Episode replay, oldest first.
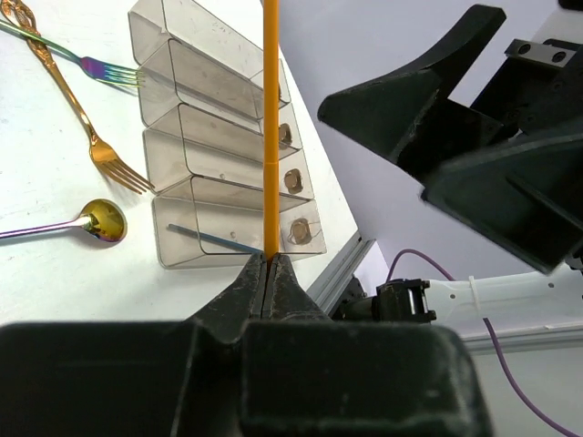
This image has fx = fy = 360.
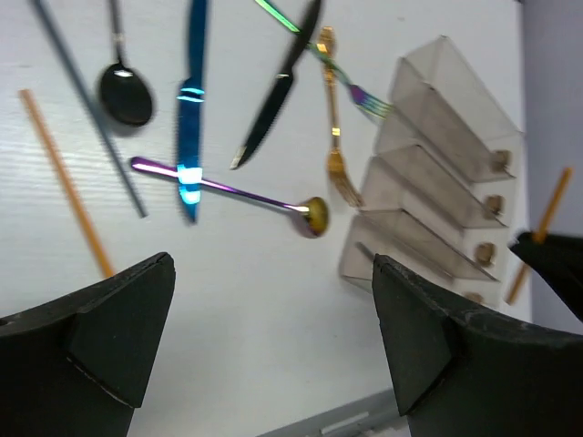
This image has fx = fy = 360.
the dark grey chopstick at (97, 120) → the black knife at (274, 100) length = 16.0 cm.
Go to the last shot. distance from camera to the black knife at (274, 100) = 34.7 cm.
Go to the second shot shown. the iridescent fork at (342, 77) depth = 40.6 cm.
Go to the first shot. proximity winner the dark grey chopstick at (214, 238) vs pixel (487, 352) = The dark grey chopstick at (214, 238).
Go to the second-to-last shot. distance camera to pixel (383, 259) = 86.2 cm.
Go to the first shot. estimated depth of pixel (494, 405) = 62.7 cm.
